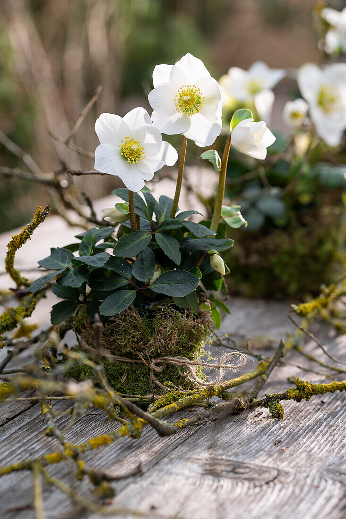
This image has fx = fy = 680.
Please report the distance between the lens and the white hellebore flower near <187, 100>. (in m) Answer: 0.542 meters
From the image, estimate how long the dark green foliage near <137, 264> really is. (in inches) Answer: 6.8 inches
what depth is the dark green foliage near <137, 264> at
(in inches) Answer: 22.0 inches
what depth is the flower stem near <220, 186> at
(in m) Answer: 0.597 meters
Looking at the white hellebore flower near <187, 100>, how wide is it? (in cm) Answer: 7.2 centimeters
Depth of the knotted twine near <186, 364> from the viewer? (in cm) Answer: 57.0 centimeters
